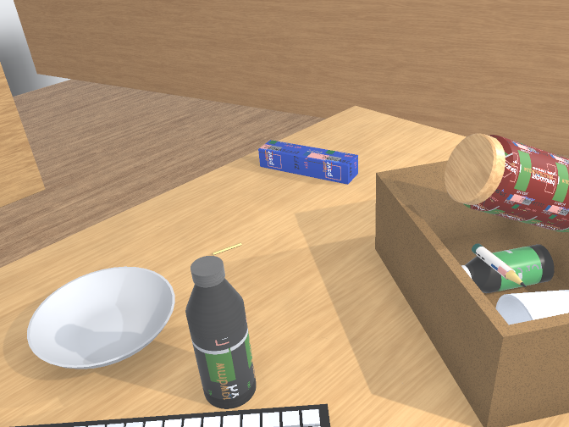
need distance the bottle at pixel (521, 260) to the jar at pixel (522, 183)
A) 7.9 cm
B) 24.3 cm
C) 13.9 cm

C

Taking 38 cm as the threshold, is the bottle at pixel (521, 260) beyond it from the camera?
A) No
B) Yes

B

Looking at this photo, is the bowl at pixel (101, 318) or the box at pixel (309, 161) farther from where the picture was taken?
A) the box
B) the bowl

A

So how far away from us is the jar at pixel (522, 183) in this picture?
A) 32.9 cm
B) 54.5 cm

B

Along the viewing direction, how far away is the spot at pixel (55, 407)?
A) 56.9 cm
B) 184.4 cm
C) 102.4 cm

A

